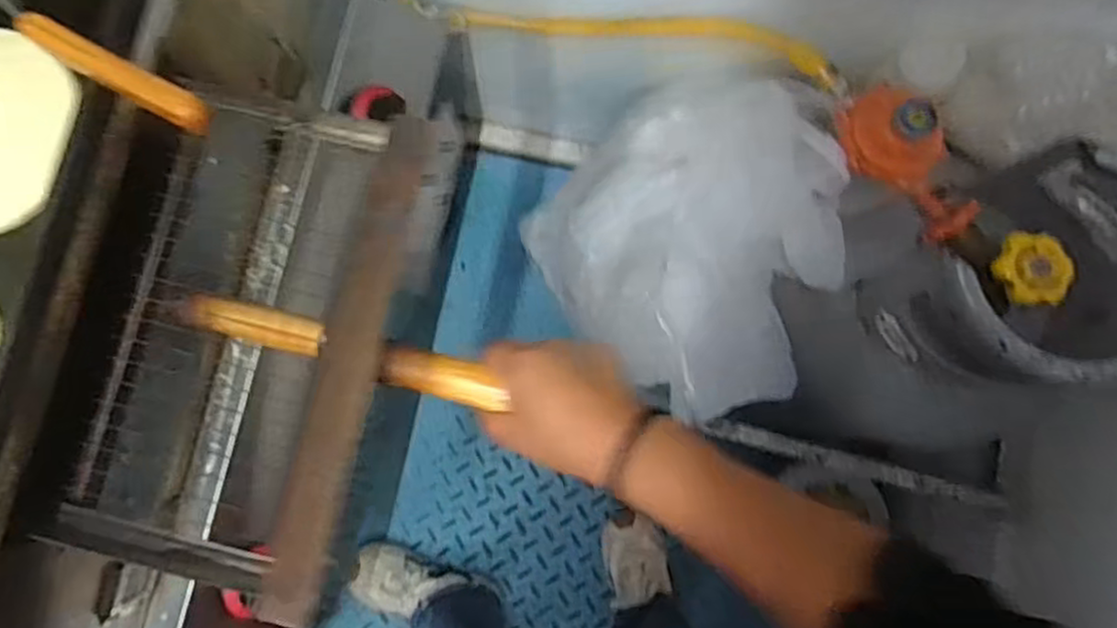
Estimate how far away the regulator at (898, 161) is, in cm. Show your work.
Endpoints: (875, 85), (941, 245)
Actual size ≈ 15.0 cm
Size in the image = √((941 - 875)² + (245 - 85)²) = 173 px
Focal length ≈ 720 px
Depth = focal length · actual size / size in the image = 720 · 15.0 / 173 = 62.4 cm
